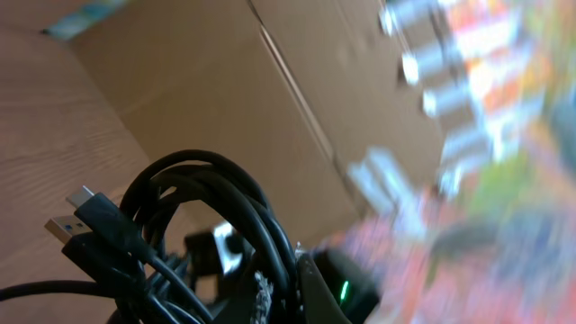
Is the camera closer to the spot at 42,132 than to the spot at 88,13?
Options: No | Yes

Yes

I'd like the distance from the camera to the spot at 465,59.
Options: 30.1 inches | 18.2 inches | 49.6 inches

30.1 inches

Is the spot at 111,56 nearer to the camera than the spot at 418,187, or the other way round?
Options: the spot at 111,56 | the spot at 418,187

the spot at 111,56

Need depth of the spot at 154,146 from the camera.
Options: 46.0 inches | 31.2 inches | 67.8 inches

31.2 inches

Looking at this photo, what's the depth of the spot at 553,161?
Options: 103.3 inches | 58.9 inches | 181.2 inches | 33.6 inches

33.6 inches

The spot at 418,187 from the spot at 88,13, distance?
Options: 38.4 inches | 13.2 inches | 22.5 inches | 65.4 inches

38.4 inches

